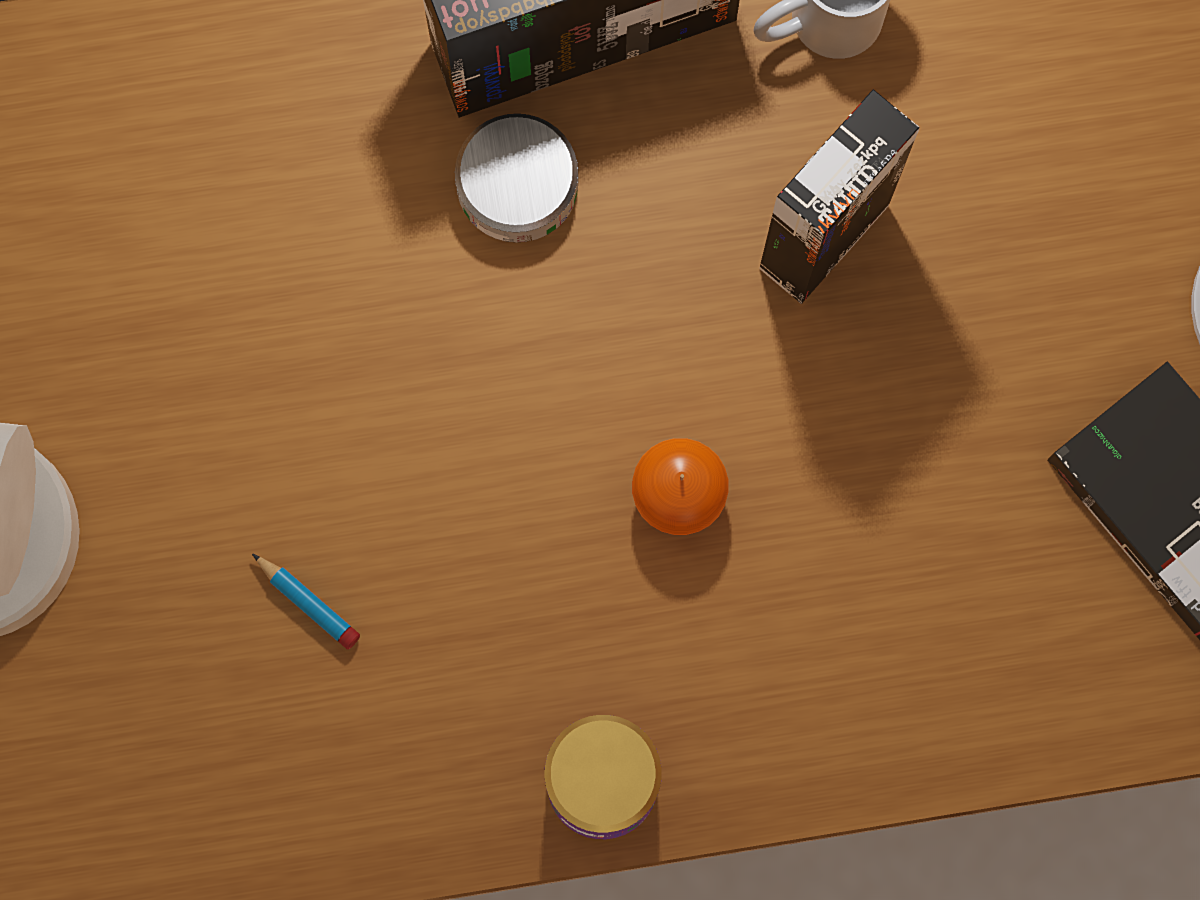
[request] Along the viewing direction, how far away is the mug @ (x=826, y=24)?
(1) 1.79 meters
(2) 8.57 meters
(3) 3.91 meters
[reply] 1
[request] Along the viewing direction, how far away is the point at (x=365, y=371)?
(1) 1.80 meters
(2) 7.50 meters
(3) 15.28 meters
(4) 3.68 meters
[reply] 1
[request] Along the viewing direction, how far away is the marker @ (x=309, y=603)?
(1) 6.27 meters
(2) 4.11 meters
(3) 1.76 meters
(4) 2.69 meters
[reply] 3
